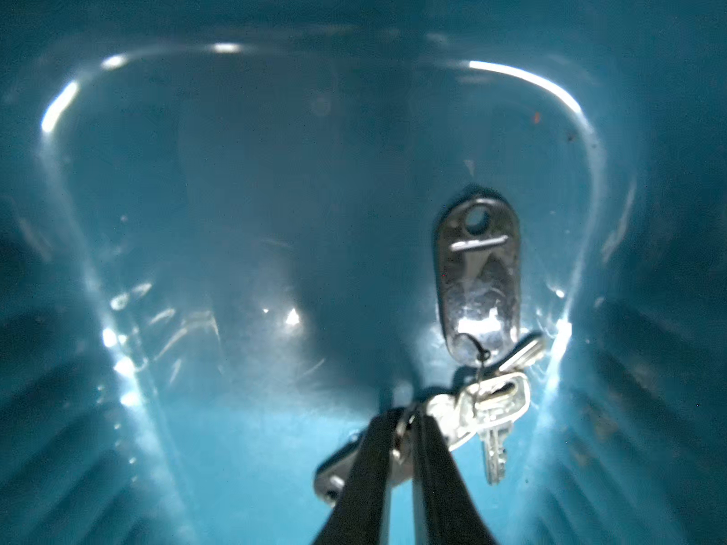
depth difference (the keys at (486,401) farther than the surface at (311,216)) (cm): 2.2
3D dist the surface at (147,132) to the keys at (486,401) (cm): 11.1
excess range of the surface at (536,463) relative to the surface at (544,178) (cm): 4.0
